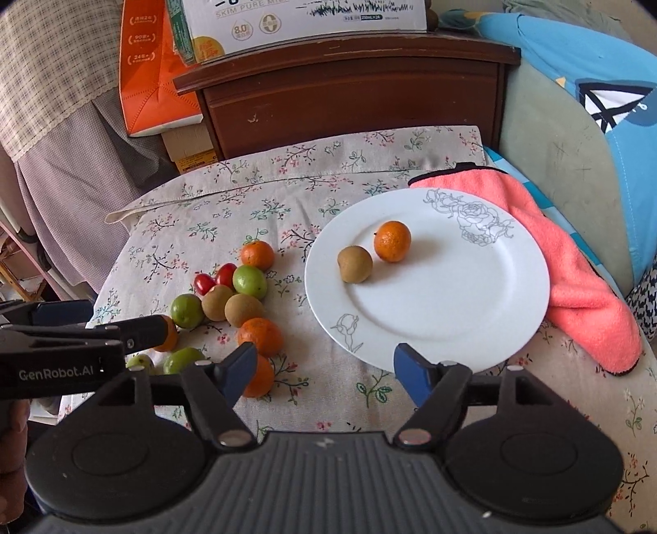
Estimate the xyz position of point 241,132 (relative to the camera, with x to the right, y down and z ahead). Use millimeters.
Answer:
(-121, -211, 402)

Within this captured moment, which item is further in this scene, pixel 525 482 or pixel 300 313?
pixel 300 313

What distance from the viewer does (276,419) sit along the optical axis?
7.25 inches

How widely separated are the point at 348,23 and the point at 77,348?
1.545ft

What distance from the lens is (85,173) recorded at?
435mm

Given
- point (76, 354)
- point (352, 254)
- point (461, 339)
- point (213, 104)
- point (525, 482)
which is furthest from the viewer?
point (213, 104)

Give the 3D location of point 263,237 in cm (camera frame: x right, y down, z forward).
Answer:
(-6.4, -4.1, 31.5)

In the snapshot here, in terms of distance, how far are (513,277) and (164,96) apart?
57.6cm

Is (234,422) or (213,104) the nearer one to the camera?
(234,422)

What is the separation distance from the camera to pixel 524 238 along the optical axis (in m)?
0.23

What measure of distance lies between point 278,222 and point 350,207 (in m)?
0.08

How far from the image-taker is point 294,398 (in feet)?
0.63

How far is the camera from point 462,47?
0.29 m

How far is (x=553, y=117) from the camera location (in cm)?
26.8

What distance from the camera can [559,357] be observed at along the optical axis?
0.575 ft

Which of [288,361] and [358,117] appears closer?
[288,361]

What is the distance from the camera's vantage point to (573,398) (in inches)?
6.01

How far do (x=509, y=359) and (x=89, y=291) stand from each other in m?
0.92

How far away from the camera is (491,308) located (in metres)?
0.20

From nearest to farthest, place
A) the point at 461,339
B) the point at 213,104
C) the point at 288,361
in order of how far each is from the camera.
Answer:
1. the point at 461,339
2. the point at 288,361
3. the point at 213,104

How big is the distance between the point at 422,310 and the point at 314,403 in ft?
0.34

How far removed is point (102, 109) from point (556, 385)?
0.74m

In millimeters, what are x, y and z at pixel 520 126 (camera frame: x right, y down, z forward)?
(295, -226, 350)
